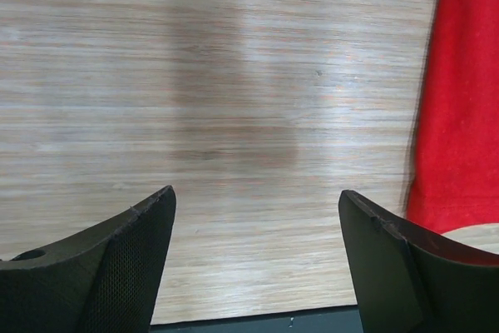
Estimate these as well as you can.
whats the distance to the red cloth at column 474, row 142 from the gripper fingers
The gap is 5.4 in.
